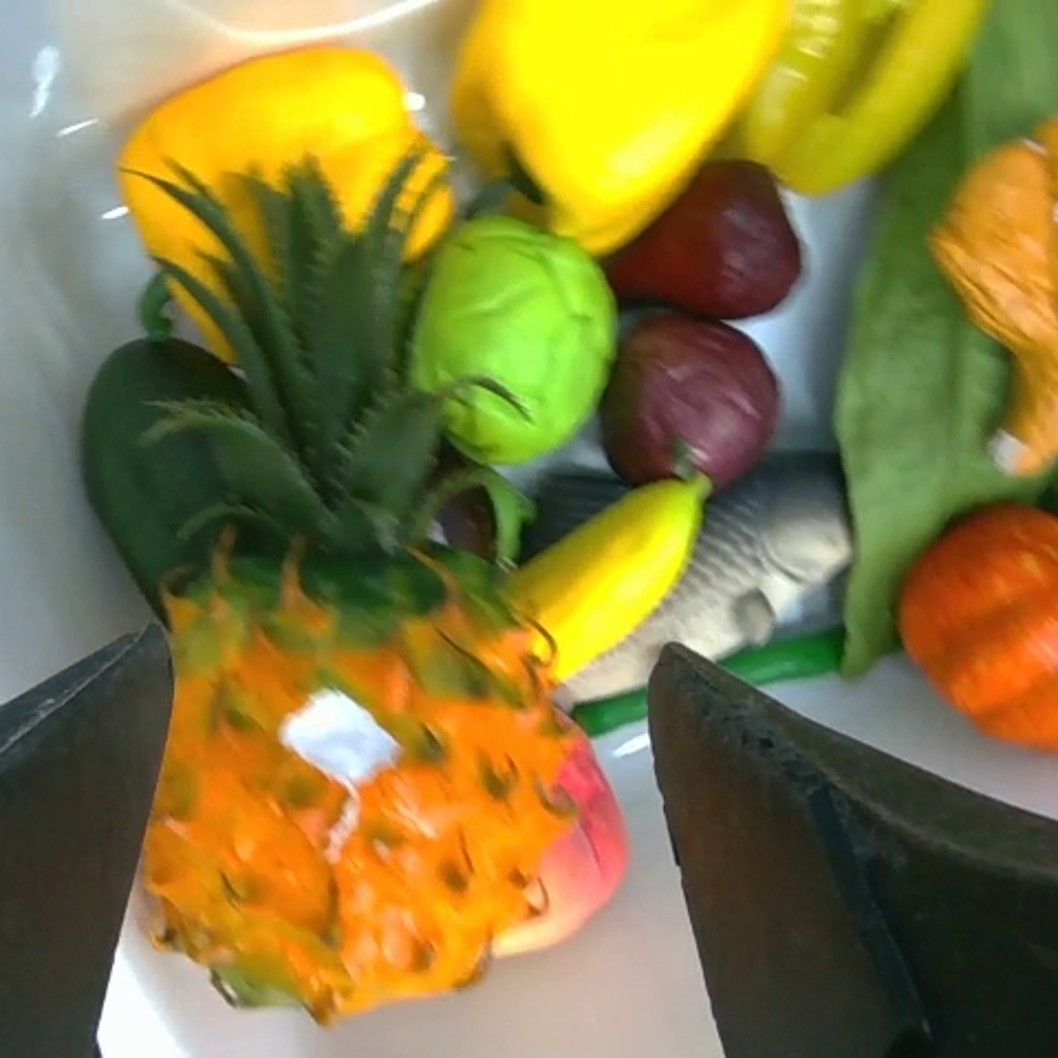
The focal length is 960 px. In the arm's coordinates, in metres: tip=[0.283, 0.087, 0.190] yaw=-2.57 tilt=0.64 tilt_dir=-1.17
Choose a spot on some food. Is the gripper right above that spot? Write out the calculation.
Food: at (360, 818)
Going straight down, the gripper lands at: (383, 586)
Offset right in the picture: about -0.005 m
Offset up in the picture: about -0.042 m
Picture right, in the arm's axes = (cos(yaw), sin(yaw)) = (cos(-2.57), sin(-2.57)) = (-0.841, -0.541)
Picture up, in the arm's axes = (-sin(yaw), cos(yaw)) = (0.541, -0.841)
Move = offset right * picture right + offset up * picture up = -0.005 * (-0.841, -0.541) + (-0.042) * (0.541, -0.841) = (-0.019, 0.038) m
Target = tip + move = (0.283, 0.087) + (-0.019, 0.038) = (0.264, 0.125) m
Distance to move = sqrt((-0.019)^2 + 0.038^2) = 0.042 m
Lined up (within 0.02 m)? 0.042 >= 0.02, so no
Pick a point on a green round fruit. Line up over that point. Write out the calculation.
Green round fruit: at (514, 320)
Going straight down, the gripper lands at: (383, 586)
Offset right in the picture: about 0.041 m
Offset up in the picture: about 0.049 m
Picture right, in the arm's axes = (cos(yaw), sin(yaw)) = (cos(-2.57), sin(-2.57)) = (-0.841, -0.541)
Picture up, in the arm's axes = (-sin(yaw), cos(yaw)) = (0.541, -0.841)
Move = offset right * picture right + offset up * picture up = 0.041 * (-0.841, -0.541) + 0.049 * (0.541, -0.841) = (-0.008, -0.063) m
Target = tip + move = (0.283, 0.087) + (-0.008, -0.063) = (0.275, 0.024) m
Distance to move = sqrt((-0.008)^2 + (-0.063)^2) = 0.064 m
Lined up before moving (within 0.02 m)? 0.064 >= 0.02, so no
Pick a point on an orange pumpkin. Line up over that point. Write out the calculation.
Orange pumpkin: at (1037, 629)
Going straight down, the gripper lands at: (383, 586)
Offset right in the picture: about 0.191 m
Offset up in the picture: about -0.037 m
Picture right, in the arm's axes = (cos(yaw), sin(yaw)) = (cos(-2.57), sin(-2.57)) = (-0.841, -0.541)
Picture up, in the arm's axes = (-sin(yaw), cos(yaw)) = (0.541, -0.841)
Move = offset right * picture right + offset up * picture up = 0.191 * (-0.841, -0.541) + (-0.037) * (0.541, -0.841) = (-0.181, -0.072) m
Target = tip + move = (0.283, 0.087) + (-0.181, -0.072) = (0.102, 0.015) m
Distance to move = sqrt((-0.181)^2 + (-0.072)^2) = 0.195 m
Lined up before moving (within 0.02 m)? 0.195 >= 0.02, so no
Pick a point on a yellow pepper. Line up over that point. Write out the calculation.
Yellow pepper: at (261, 133)
Going straight down, the gripper lands at: (383, 586)
Offset right in the picture: about -0.023 m
Offset up in the picture: about 0.094 m
Picture right, in the arm's axes = (cos(yaw), sin(yaw)) = (cos(-2.57), sin(-2.57)) = (-0.841, -0.541)
Picture up, in the arm's axes = (-sin(yaw), cos(yaw)) = (0.541, -0.841)
Move = offset right * picture right + offset up * picture up = -0.023 * (-0.841, -0.541) + 0.094 * (0.541, -0.841) = (0.070, -0.067) m
Target = tip + move = (0.283, 0.087) + (0.070, -0.067) = (0.353, 0.020) m
Distance to move = sqrt(0.070^2 + (-0.067)^2) = 0.097 m
Lined up before moving (within 0.02 m)? 0.097 >= 0.02, so no
